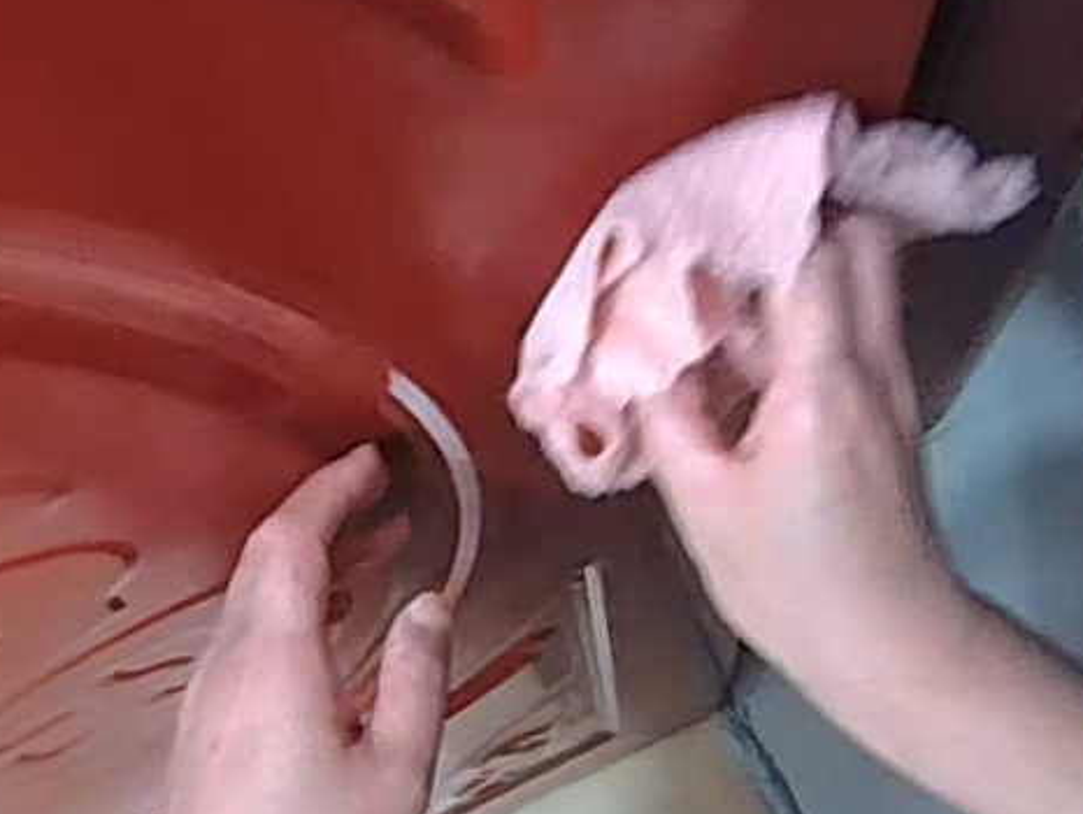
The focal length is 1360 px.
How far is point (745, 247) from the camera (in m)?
0.329
